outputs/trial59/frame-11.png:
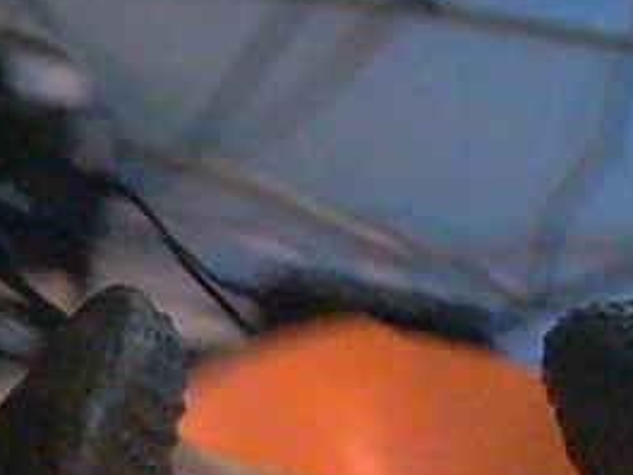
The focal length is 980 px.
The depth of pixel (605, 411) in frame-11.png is 94 millimeters.
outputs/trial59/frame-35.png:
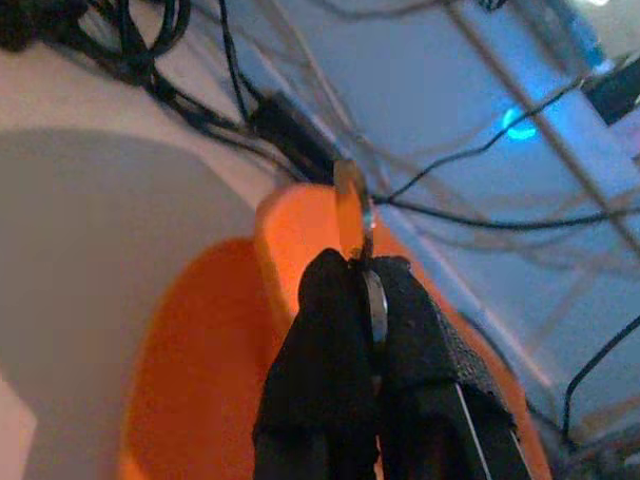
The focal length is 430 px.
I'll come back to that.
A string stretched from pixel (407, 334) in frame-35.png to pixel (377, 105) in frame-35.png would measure 408 millimeters.
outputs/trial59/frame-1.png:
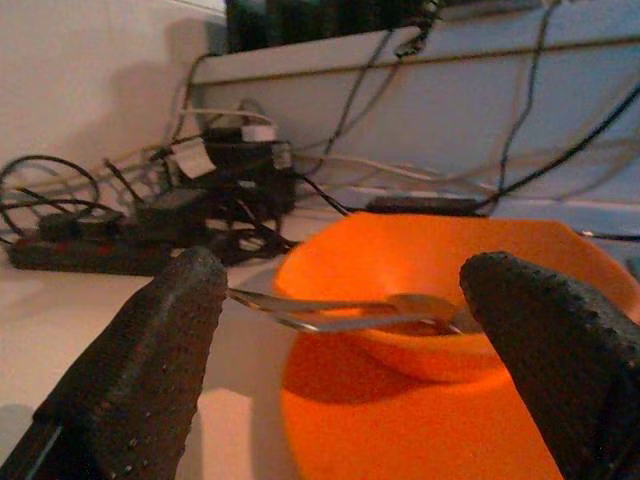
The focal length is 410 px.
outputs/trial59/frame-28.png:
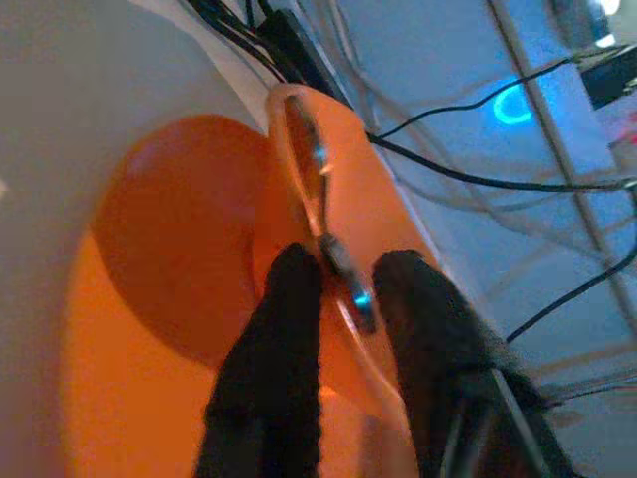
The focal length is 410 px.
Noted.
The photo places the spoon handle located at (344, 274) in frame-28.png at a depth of 98 millimeters.
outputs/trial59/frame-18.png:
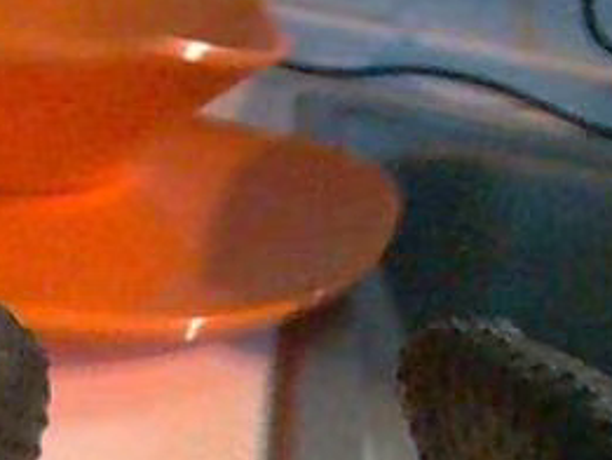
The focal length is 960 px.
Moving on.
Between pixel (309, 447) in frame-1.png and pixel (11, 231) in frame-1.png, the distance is 527 millimeters.
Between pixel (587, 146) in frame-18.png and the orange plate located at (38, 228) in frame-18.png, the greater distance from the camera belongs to pixel (587, 146) in frame-18.png.
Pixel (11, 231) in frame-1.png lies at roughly 514 millimeters from the camera.
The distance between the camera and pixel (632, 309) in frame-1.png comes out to 181 millimeters.
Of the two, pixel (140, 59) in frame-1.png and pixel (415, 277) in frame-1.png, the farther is pixel (140, 59) in frame-1.png.
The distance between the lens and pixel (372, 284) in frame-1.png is 295 millimeters.
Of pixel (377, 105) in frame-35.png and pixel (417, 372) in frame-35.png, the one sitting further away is pixel (377, 105) in frame-35.png.
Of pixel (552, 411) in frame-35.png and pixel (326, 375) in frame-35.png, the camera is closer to pixel (326, 375) in frame-35.png.
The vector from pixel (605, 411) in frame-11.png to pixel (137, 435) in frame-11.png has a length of 45 millimeters.
